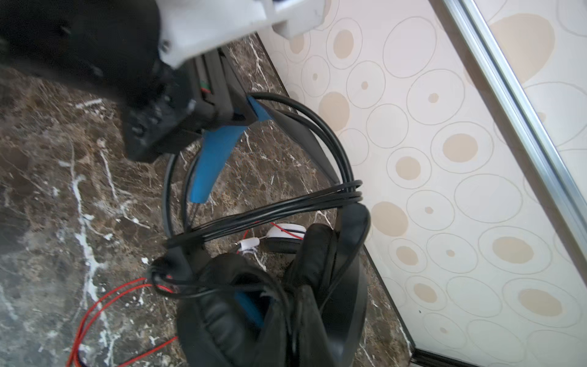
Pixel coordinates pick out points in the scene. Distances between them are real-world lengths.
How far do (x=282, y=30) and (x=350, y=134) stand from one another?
0.514 metres

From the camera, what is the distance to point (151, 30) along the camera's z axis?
0.094 m

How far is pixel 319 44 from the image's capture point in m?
0.567

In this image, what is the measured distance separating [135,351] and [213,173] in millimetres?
301

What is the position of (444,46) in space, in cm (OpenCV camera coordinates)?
(29.1, -24.3, 39.5)

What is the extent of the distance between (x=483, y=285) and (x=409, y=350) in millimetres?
299

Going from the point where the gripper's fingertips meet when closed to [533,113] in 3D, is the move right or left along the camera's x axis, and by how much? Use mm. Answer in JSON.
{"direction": "right", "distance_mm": 388}

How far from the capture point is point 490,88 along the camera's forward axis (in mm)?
372

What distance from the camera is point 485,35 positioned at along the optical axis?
1.101 ft

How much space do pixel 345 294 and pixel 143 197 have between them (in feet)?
1.235

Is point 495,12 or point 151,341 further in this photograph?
point 495,12

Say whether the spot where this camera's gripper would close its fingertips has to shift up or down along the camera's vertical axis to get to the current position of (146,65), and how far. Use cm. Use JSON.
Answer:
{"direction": "up", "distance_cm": 10.2}

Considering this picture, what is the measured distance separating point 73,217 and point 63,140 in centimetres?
11.9

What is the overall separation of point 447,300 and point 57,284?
0.803 metres

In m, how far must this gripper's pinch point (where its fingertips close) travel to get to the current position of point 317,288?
0.046

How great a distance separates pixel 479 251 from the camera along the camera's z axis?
1.533 feet

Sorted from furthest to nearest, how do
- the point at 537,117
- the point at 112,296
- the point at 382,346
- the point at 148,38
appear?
the point at 382,346, the point at 537,117, the point at 112,296, the point at 148,38

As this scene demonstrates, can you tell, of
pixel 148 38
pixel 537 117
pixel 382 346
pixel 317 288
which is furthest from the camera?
pixel 382 346

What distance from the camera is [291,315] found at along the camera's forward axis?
0.081 m

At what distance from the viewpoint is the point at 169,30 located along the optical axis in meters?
0.097

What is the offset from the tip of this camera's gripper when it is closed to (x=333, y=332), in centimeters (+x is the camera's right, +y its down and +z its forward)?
(2.6, 3.9, 3.5)

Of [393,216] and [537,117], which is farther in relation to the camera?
[393,216]

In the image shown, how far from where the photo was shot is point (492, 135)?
0.390 m

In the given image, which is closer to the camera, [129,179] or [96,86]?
[96,86]

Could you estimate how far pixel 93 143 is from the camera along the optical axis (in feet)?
1.133

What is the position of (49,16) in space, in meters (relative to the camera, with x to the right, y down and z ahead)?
(-0.083, -0.052, 0.070)

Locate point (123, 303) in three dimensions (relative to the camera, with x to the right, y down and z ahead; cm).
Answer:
(-25.4, 17.3, 30.8)
